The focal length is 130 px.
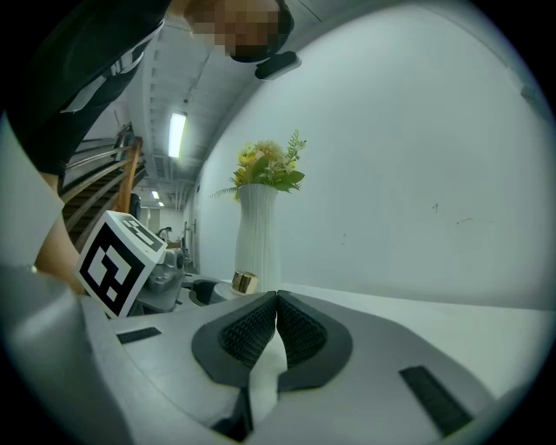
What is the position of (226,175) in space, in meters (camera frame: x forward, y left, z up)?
(1.157, 0.505, 0.460)

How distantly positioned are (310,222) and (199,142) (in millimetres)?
2918

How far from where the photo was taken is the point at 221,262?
1.118 m

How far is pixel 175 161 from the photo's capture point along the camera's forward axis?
8.120 feet

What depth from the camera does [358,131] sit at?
30.7 cm

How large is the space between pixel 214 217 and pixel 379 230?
1.414 metres

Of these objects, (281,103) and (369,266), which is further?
(281,103)

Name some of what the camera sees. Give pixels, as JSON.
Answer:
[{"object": "gold cap", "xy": [245, 281]}]

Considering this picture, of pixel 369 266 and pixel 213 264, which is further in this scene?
pixel 213 264

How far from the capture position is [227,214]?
1054 millimetres

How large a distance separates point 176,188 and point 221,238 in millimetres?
3766

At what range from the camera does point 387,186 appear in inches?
10.51

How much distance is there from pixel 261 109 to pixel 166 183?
424.5 centimetres

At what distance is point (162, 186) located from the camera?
323.2 centimetres

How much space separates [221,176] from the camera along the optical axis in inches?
50.79

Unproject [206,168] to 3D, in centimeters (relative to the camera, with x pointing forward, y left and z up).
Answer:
(204.1, 128.9, 97.7)

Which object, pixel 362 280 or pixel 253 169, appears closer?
pixel 253 169

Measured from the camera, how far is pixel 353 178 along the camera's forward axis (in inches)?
13.18
